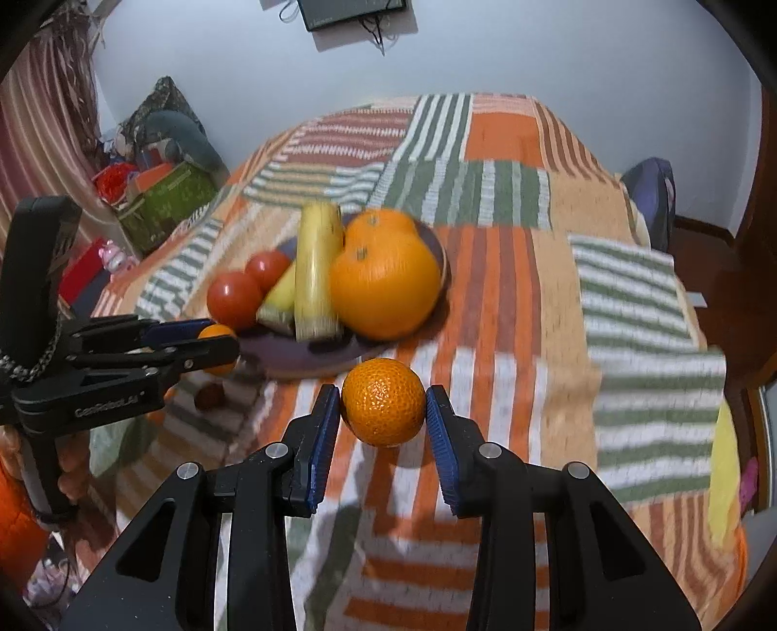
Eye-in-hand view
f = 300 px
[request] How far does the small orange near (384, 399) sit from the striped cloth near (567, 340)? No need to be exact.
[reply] 0.14 metres
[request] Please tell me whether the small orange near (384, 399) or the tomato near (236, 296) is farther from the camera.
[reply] The tomato
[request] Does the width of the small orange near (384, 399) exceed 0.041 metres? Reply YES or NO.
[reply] NO
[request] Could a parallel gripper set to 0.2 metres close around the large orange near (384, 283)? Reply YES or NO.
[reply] YES
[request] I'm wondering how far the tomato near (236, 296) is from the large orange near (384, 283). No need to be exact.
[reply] 0.13 metres
